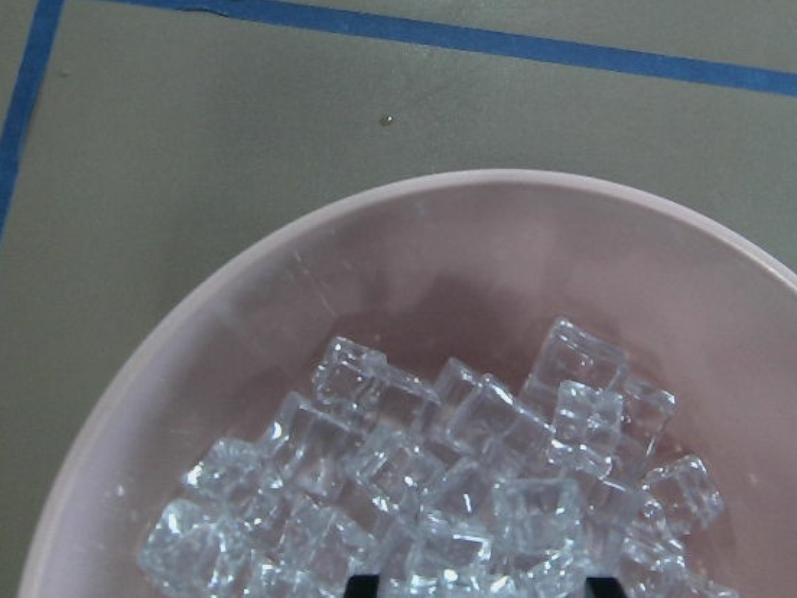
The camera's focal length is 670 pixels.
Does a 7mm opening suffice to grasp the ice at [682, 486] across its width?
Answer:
nope
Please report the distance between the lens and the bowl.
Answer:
191mm
